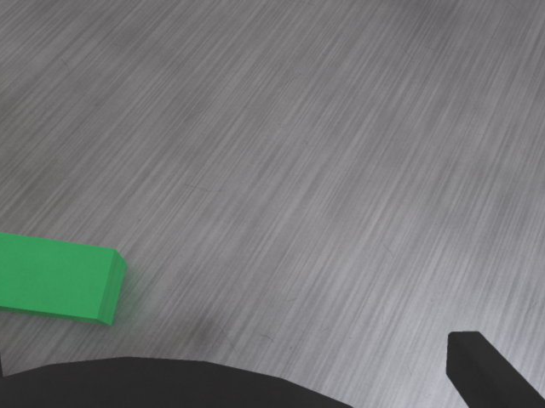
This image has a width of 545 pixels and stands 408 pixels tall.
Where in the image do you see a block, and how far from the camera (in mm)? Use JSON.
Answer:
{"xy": [34, 276], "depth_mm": 141}

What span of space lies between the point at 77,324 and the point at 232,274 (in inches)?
2.21

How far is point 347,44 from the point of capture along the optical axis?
0.697 feet

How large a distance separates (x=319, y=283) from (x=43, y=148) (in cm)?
12.0

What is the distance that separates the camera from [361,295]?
0.557 feet

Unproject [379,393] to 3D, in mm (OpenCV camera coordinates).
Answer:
(38, 67, 158)

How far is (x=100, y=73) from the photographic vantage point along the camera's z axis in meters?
0.192

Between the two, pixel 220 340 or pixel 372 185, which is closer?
pixel 220 340

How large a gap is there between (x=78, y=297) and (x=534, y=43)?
0.237m

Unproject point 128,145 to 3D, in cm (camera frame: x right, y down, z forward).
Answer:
(-5.8, -2.4, 18.2)

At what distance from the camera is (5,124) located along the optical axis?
7.06 inches

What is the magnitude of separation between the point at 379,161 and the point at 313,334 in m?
0.078

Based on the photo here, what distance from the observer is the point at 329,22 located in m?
0.216

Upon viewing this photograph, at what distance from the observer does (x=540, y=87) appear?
215 mm

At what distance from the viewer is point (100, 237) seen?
0.549ft

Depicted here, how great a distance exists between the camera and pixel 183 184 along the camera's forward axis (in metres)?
0.178
